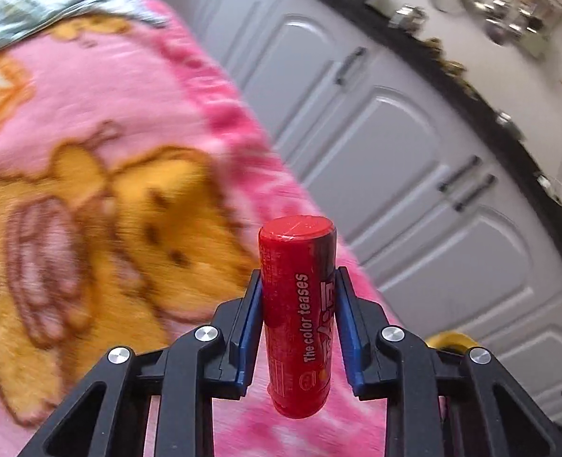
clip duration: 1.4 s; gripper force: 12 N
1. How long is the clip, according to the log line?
The clip lasts 1.4 s.
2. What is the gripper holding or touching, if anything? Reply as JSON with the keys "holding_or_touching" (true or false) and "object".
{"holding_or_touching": true, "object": "red cylindrical container with white lettering"}
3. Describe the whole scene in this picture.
A black two-fingered gripper has a red cylinder with white lettering between its fingers, above a fuzzy pink fabric with a cartoon bear design. White cabinets with dark handles run along the right, below a dark countertop with blurry items on it. A shiny, crumpled silvery item lies at the top left.
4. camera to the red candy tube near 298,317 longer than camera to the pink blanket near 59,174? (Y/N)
N
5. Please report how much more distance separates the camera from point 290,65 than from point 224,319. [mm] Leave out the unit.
704
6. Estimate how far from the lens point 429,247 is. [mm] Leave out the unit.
687
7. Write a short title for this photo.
Red Tube in a Black Gripper
